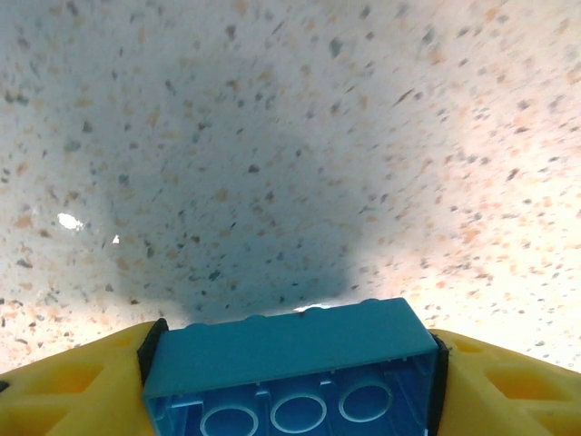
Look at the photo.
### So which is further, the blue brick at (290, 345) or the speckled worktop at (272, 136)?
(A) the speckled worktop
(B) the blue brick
A

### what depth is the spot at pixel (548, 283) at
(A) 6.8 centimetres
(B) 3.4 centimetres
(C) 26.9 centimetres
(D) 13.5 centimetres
D

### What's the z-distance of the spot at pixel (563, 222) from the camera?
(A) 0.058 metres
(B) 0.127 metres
B

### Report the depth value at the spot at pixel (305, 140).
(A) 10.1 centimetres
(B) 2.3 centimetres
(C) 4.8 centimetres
A

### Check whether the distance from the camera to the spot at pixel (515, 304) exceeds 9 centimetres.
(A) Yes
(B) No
A

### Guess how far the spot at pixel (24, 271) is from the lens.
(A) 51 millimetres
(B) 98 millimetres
B

